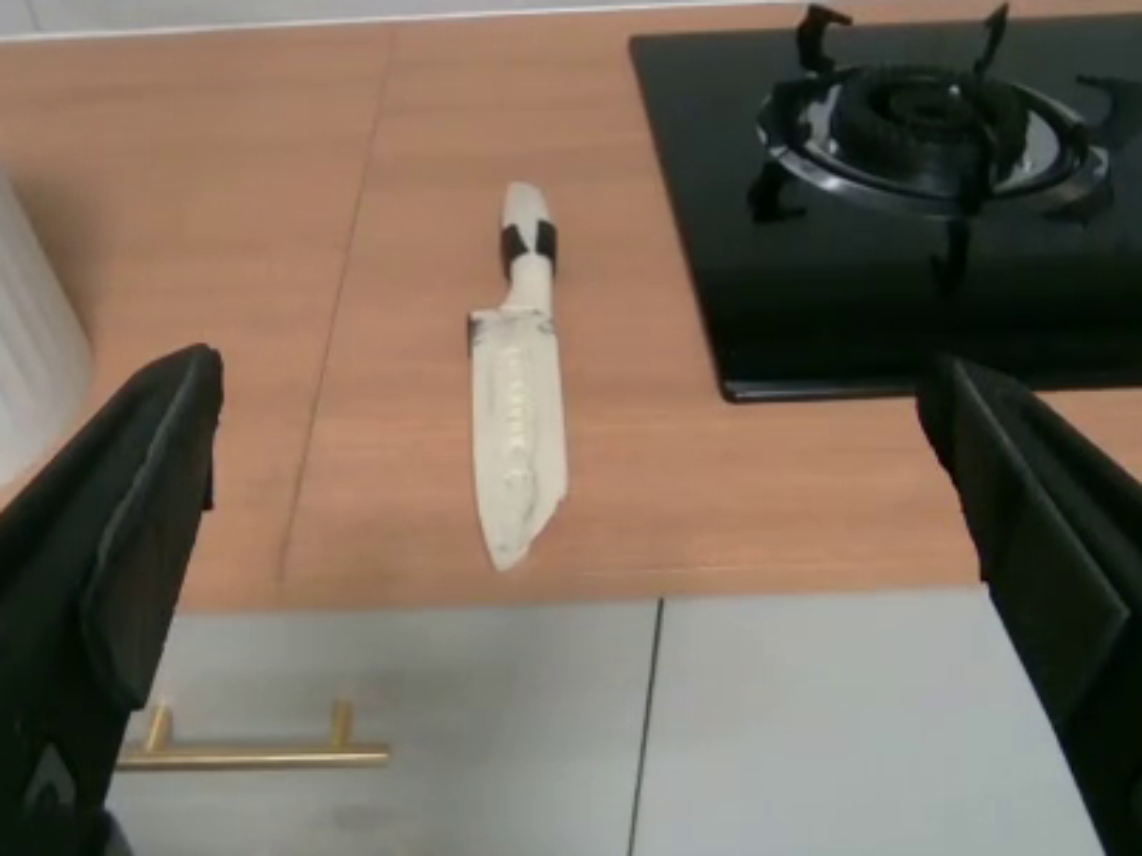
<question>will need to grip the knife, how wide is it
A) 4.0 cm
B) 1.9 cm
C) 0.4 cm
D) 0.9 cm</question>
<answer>A</answer>
